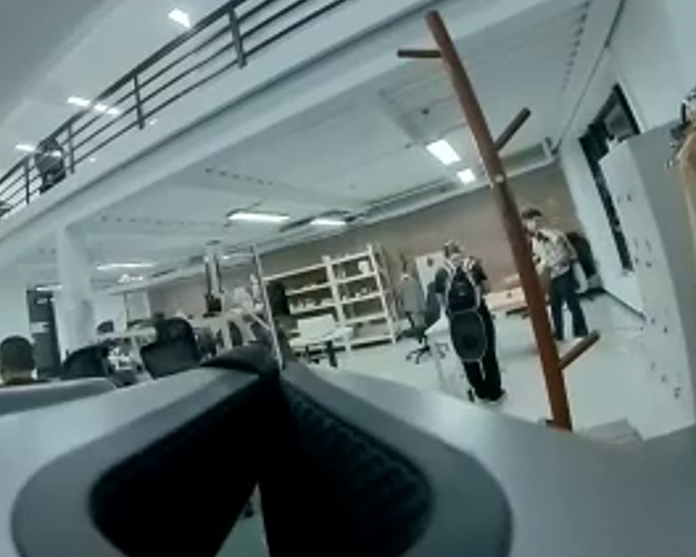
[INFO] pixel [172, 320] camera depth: 2707 mm
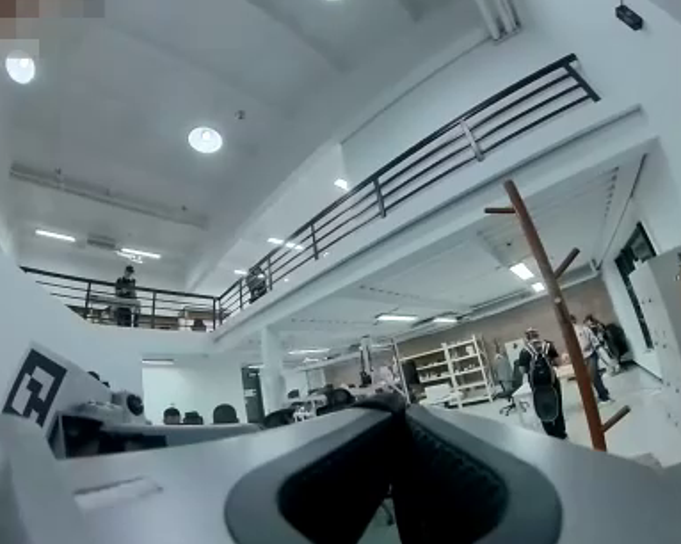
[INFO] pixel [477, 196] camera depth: 2181 mm
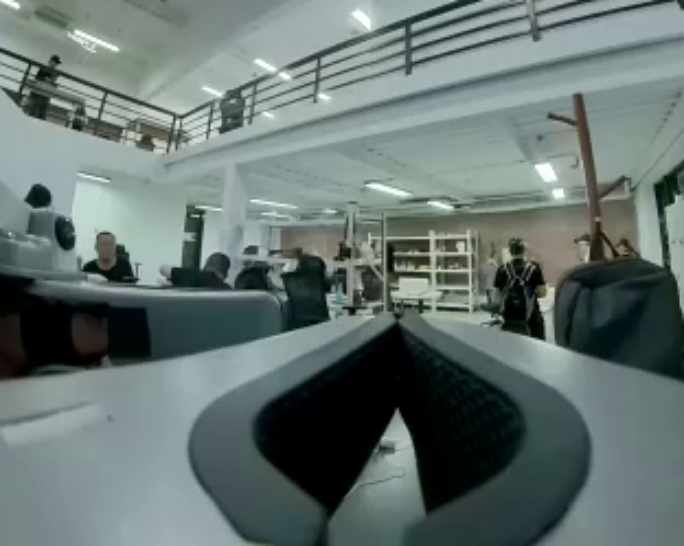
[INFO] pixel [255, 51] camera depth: 5416 mm
